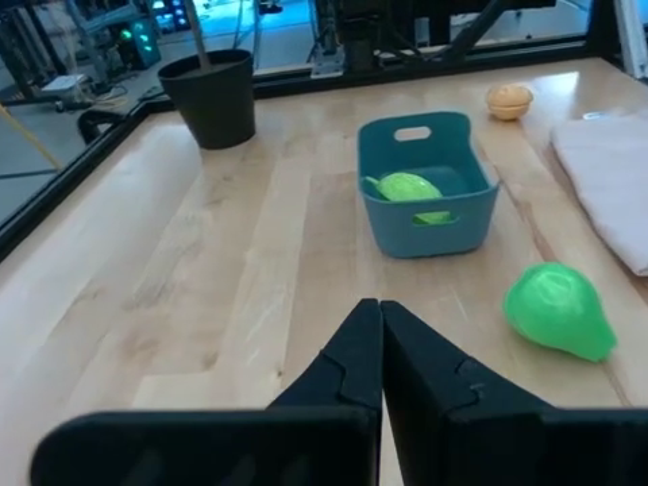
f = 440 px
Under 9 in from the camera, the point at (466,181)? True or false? false
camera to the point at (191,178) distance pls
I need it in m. 0.527 m
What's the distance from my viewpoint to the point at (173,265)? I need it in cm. 39.1 cm
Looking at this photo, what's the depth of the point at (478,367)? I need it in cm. 7.0 cm
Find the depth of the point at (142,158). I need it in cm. 60.2 cm
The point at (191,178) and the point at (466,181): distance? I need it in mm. 316 mm
